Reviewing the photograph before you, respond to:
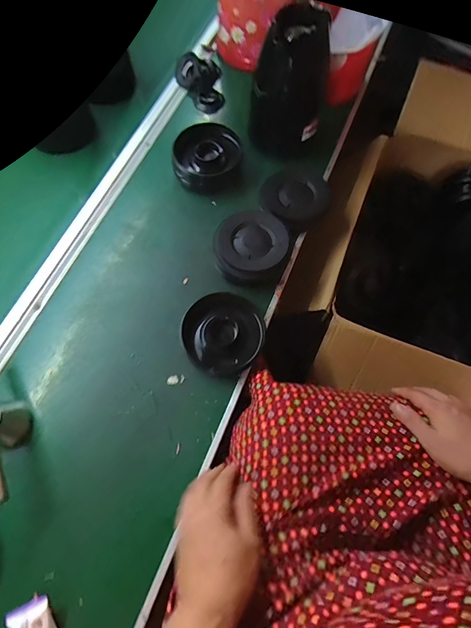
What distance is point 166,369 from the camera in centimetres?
52.2

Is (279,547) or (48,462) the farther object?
(48,462)

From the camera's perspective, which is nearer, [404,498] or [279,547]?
[279,547]

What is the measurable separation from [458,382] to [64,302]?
0.64 metres

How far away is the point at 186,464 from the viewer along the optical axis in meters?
0.48

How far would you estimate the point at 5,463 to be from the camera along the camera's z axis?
46.6cm

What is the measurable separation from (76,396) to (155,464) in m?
0.15

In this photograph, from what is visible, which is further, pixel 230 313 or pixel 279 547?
pixel 230 313

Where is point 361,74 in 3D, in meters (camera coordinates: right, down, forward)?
(0.262, -0.499, 0.749)

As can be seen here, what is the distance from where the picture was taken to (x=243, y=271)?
54.3 cm

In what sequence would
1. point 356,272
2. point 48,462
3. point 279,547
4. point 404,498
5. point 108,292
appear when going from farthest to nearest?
point 356,272 → point 108,292 → point 48,462 → point 404,498 → point 279,547

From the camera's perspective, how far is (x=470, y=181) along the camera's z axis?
726 millimetres

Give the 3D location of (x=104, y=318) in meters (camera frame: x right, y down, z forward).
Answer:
(-0.204, 0.007, 0.549)

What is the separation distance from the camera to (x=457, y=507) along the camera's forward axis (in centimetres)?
39.1

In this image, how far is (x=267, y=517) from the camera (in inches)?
14.63

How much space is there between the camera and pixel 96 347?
533 mm

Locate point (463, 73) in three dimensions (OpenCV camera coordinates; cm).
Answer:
(45.1, -47.5, 71.6)

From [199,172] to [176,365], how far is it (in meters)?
0.35

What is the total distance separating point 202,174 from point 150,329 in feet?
0.94

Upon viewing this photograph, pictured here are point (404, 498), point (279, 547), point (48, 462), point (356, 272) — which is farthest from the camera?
point (356, 272)

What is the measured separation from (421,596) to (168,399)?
0.36m

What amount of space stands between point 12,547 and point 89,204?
52.4cm

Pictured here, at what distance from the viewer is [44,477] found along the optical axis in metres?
0.47
